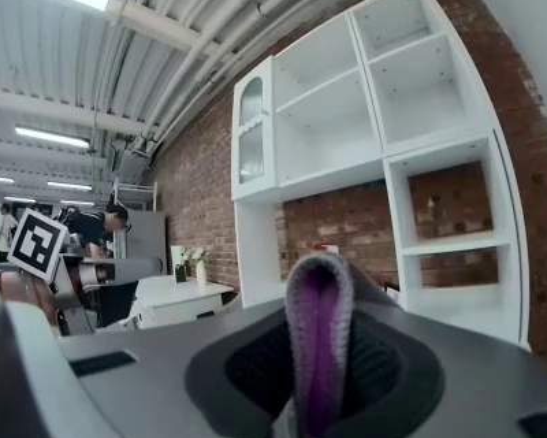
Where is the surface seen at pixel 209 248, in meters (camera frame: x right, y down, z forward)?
(-0.560, 0.260, 1.853)

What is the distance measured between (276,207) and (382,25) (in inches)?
42.05

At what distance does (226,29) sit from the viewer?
4.302 feet

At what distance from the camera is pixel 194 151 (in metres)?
2.209

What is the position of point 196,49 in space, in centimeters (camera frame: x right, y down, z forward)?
(-69.6, -131.2, 135.5)

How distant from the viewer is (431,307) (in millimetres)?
551

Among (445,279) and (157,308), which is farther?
(157,308)

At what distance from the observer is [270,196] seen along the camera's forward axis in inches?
37.37

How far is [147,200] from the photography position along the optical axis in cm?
346.5

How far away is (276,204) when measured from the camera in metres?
1.227

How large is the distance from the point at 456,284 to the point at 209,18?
8.262ft

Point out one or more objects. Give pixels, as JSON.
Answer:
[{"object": "folded purple-grey cloth", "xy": [317, 357]}]

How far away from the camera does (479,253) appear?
492 millimetres

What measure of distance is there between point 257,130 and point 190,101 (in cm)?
169.1

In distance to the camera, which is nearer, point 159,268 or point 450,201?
point 450,201

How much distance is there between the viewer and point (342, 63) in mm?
804

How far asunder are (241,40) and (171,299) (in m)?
1.949

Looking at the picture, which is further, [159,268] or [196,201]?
[159,268]
